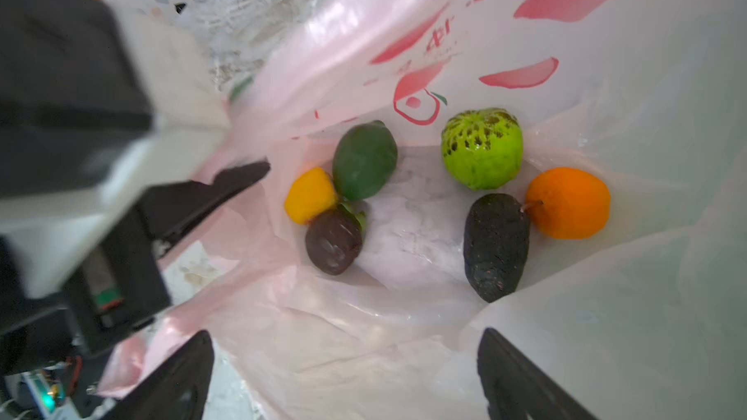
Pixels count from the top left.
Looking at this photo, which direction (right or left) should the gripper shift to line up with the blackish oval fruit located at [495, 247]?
right
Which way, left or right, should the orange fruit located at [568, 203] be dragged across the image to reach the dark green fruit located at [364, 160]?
left
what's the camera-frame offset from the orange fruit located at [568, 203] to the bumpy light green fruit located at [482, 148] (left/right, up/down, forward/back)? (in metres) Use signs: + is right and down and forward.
[-0.063, -0.044, 0.016]
